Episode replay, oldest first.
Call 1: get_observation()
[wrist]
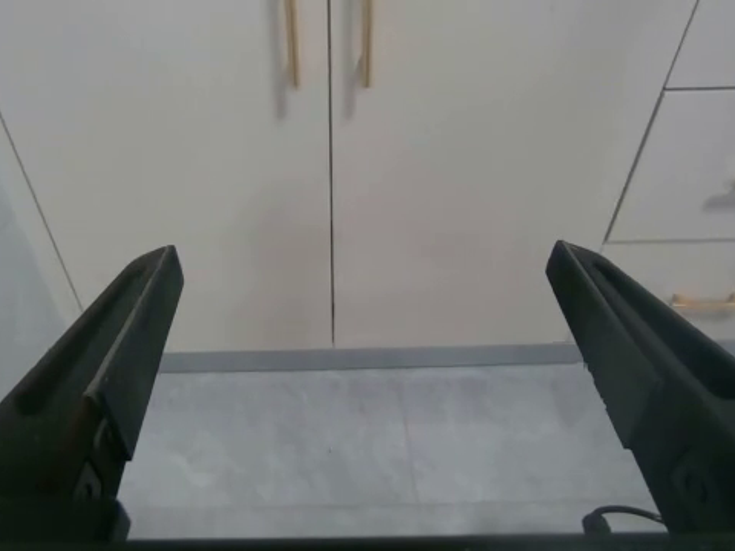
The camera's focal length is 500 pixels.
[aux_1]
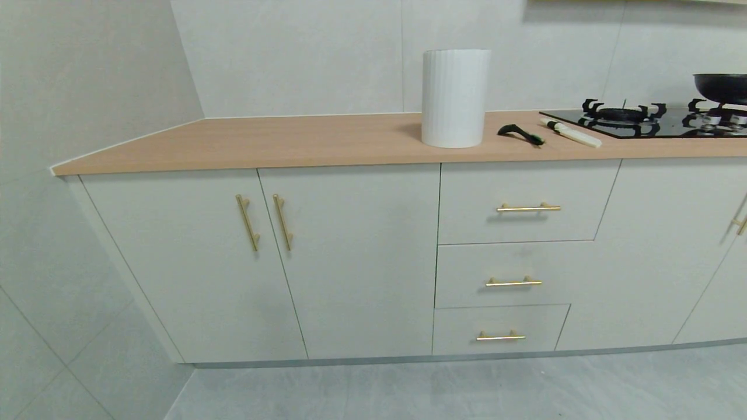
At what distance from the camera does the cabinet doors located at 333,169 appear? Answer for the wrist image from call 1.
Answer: 661 mm.
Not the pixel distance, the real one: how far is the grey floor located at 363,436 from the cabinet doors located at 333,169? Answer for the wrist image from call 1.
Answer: 462 mm.
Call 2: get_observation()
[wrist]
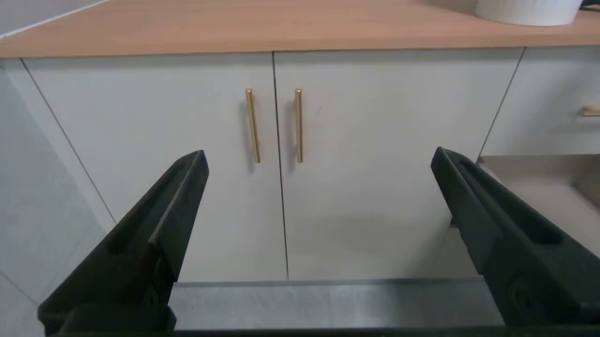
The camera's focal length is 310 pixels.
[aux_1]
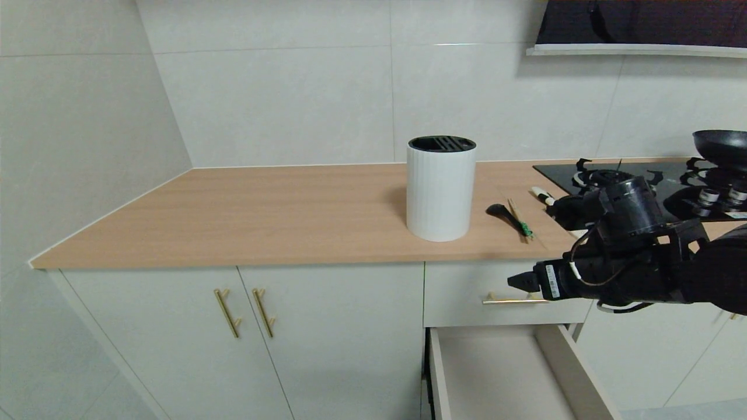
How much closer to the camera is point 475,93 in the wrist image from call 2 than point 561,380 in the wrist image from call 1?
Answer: 439 mm.
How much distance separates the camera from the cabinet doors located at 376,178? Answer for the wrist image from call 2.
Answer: 650 mm.
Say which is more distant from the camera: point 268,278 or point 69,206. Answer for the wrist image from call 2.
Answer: Point 268,278.
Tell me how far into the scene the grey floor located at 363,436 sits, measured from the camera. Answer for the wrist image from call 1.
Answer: 853 mm.
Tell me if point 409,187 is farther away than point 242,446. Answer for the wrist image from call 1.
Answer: No.
